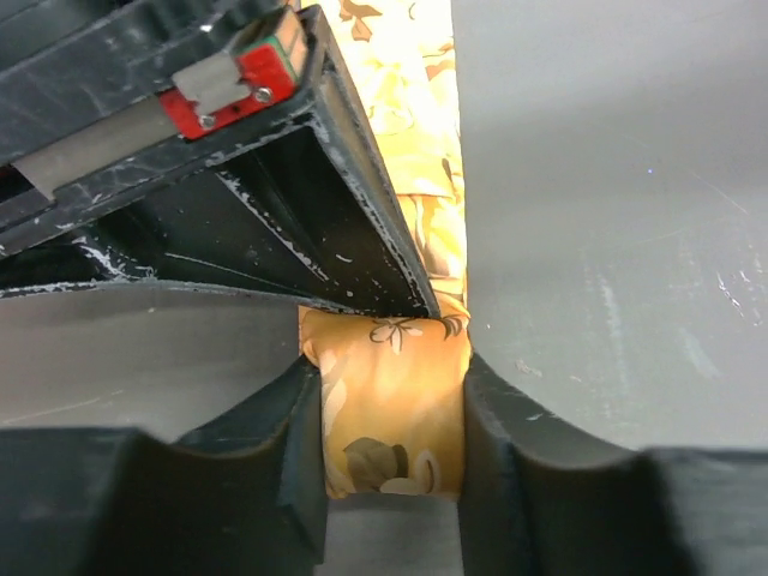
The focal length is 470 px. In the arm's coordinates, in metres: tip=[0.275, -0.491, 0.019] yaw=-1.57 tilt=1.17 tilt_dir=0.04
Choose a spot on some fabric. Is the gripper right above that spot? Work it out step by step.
Fabric: pixel (393, 371)
Where the gripper would land: (393, 349)
Offset right in the picture: about 0.004 m
Offset up in the picture: about -0.011 m
Picture right, in the arm's axes = (cos(yaw), sin(yaw)) = (cos(-1.57), sin(-1.57)) = (0.001, -1.000)
Picture up, in the arm's axes = (-sin(yaw), cos(yaw)) = (1.000, 0.001)
Move = offset right * picture right + offset up * picture up = 0.004 * (0.001, -1.000) + (-0.011) * (1.000, 0.001) = (-0.011, -0.004) m
New position = tip + move = (0.275, -0.491) + (-0.011, -0.004) = (0.264, -0.495) m
Length of the move = sqrt((-0.011)^2 + (-0.004)^2) = 0.012 m
Lined up (within 0.02 m)? 0.012 < 0.02, so yes
